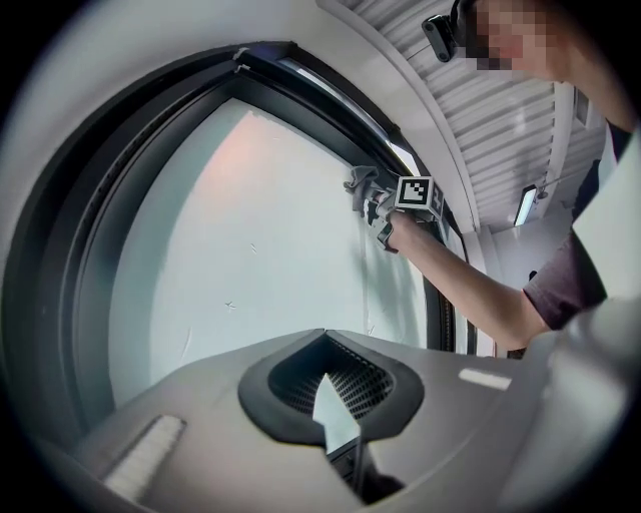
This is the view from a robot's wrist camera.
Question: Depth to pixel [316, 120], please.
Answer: 303 mm.

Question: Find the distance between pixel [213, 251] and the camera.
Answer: 174 mm.

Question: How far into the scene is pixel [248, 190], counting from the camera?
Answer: 220 mm.

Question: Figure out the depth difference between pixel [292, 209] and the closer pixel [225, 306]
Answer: 96 mm.

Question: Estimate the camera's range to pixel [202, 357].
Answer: 135 mm.

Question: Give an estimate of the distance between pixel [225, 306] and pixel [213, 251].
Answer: 72 mm.

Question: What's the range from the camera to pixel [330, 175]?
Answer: 355 mm.

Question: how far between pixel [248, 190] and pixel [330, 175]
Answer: 217 mm.

